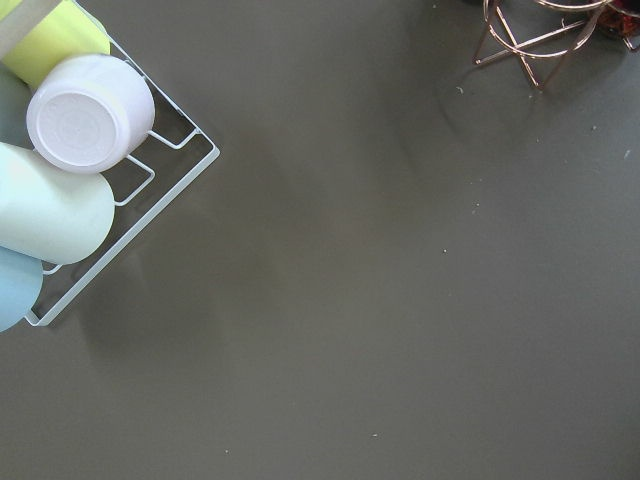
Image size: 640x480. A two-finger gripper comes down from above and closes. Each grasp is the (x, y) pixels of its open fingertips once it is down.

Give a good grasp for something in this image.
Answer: [[148, 144], [174, 126]]

